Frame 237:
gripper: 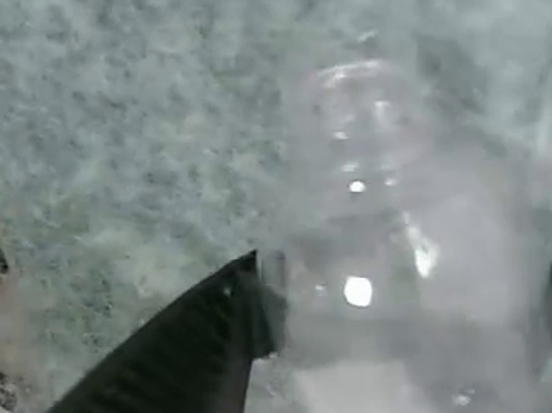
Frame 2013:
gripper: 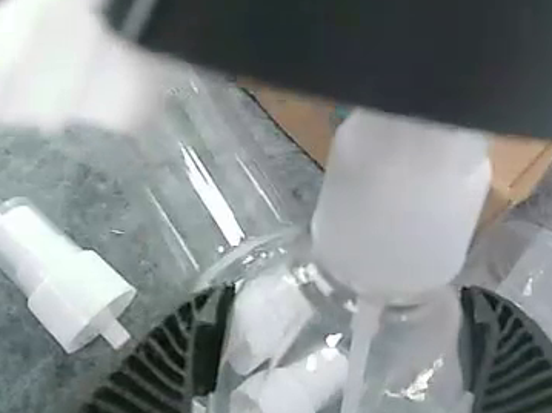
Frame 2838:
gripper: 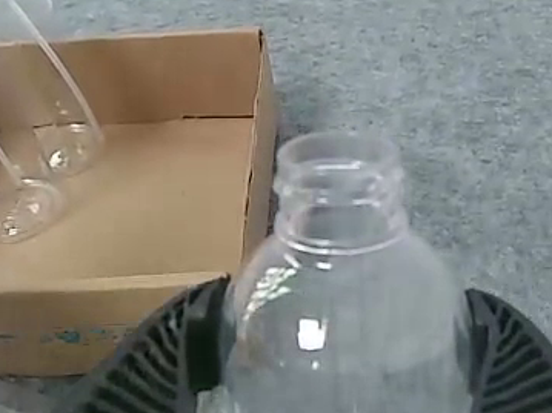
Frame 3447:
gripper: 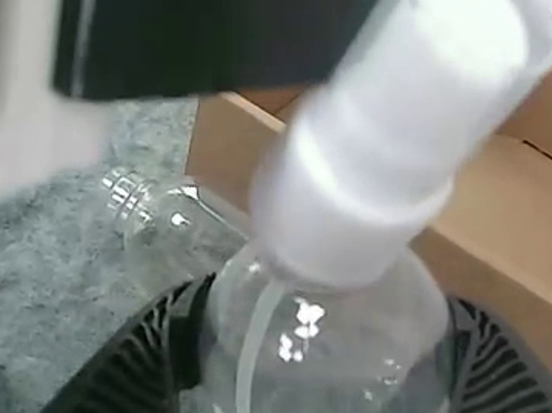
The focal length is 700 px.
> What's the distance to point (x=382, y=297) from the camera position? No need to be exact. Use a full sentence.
Measured from the camera, point (x=382, y=297) is 11 centimetres away.
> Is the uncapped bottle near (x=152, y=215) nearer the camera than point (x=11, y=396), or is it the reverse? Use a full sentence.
The nearer to the camera, of the uncapped bottle near (x=152, y=215) and point (x=11, y=396), is point (x=11, y=396).
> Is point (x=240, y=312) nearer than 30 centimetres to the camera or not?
yes
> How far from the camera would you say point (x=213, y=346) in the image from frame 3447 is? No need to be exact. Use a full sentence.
The photo places point (x=213, y=346) in the image from frame 3447 at a depth of 11 centimetres.
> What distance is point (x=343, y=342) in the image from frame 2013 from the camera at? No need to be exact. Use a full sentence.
Point (x=343, y=342) in the image from frame 2013 is at a depth of 12 centimetres.
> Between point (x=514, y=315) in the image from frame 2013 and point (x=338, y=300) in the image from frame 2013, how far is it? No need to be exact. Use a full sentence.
Between point (x=338, y=300) in the image from frame 2013 and point (x=514, y=315) in the image from frame 2013, the distance is 3 centimetres.
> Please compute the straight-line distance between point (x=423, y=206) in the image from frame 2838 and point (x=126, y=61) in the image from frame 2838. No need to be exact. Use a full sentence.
Point (x=423, y=206) in the image from frame 2838 and point (x=126, y=61) in the image from frame 2838 are 14 centimetres apart.
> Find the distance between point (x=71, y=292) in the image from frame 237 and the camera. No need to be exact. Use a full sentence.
Along the camera's viewing axis, point (x=71, y=292) in the image from frame 237 is 16 centimetres out.
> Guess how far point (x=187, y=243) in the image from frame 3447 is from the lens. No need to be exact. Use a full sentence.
The distance from the camera to point (x=187, y=243) in the image from frame 3447 is 26 centimetres.
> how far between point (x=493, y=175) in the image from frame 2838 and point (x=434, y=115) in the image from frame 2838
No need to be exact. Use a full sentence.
The vector from point (x=493, y=175) in the image from frame 2838 to point (x=434, y=115) in the image from frame 2838 has a length of 4 centimetres.
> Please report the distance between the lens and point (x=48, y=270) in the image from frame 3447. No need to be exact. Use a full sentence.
The z-distance from the camera to point (x=48, y=270) in the image from frame 3447 is 24 centimetres.
